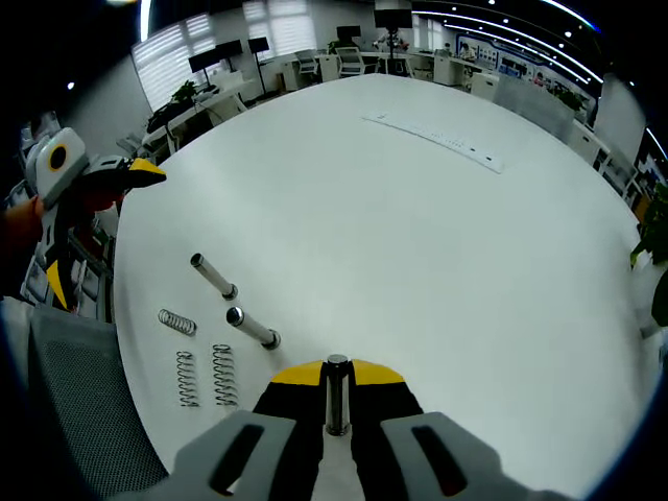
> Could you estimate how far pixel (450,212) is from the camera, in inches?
about 8.7 in
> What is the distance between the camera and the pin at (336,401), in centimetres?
about 10.9 cm
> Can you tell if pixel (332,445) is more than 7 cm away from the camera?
yep
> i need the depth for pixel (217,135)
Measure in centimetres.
about 48.3 cm
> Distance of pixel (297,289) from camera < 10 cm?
nope
